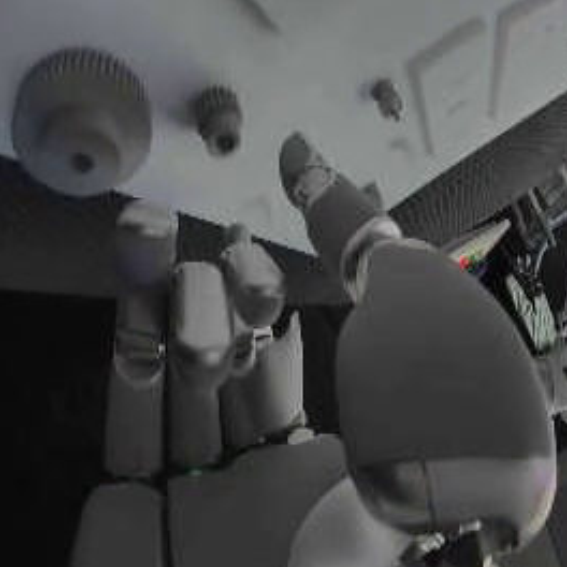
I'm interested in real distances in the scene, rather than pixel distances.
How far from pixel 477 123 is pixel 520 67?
5.8 centimetres

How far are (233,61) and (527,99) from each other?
267 mm

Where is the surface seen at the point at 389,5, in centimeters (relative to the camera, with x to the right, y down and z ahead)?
(4.6, -10.1, 10.0)

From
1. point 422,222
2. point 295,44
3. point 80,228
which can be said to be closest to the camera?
point 295,44

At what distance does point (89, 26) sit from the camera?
2.88 inches

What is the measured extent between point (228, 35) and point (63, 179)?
0.083m

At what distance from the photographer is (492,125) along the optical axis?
21.0 cm

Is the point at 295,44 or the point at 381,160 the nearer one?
the point at 295,44

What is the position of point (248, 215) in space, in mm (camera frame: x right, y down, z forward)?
(-28, -42, 223)

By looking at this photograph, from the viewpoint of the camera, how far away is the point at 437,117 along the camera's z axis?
0.176m

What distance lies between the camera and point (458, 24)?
0.373 ft

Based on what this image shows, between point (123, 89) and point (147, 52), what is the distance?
1.5 centimetres

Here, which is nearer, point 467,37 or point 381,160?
point 467,37

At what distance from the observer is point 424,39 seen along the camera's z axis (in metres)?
0.121

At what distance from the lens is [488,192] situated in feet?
1.281

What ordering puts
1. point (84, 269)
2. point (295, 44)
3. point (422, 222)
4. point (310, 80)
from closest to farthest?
point (295, 44)
point (310, 80)
point (84, 269)
point (422, 222)

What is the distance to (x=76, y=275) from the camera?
20.1cm

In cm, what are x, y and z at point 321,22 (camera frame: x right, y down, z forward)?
(1.3, -8.5, 9.8)

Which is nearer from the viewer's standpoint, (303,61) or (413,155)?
(303,61)

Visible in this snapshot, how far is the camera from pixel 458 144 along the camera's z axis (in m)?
0.225

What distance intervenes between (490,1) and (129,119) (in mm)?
186

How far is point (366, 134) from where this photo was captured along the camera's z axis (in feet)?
0.596

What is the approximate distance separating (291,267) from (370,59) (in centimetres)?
25.3
